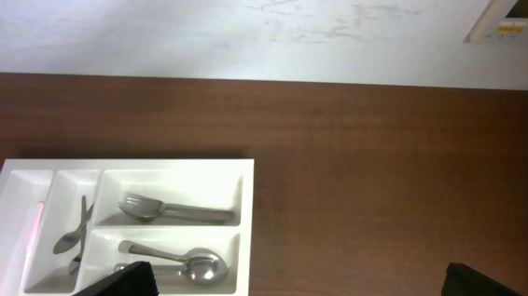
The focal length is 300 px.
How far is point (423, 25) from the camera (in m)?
0.496
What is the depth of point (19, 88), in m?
0.636
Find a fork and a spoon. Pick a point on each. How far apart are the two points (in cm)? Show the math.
Fork: pixel (145, 208), depth ≈ 53.3 cm
Spoon: pixel (203, 269), depth ≈ 49.7 cm
Gap in the image plane ≈ 14.8 cm
Depth gap = 53.3 - 49.7 = 3.6 cm
Straight-line distance = sqrt(gap in the image plane^2 + depth gap^2) = sqrt(14.8^2 + 3.6^2) = 15.2 cm
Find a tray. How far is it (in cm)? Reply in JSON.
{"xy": [44, 184], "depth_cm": 55.4}
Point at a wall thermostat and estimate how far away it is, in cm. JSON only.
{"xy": [517, 21], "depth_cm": 46.5}
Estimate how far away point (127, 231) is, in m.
0.492
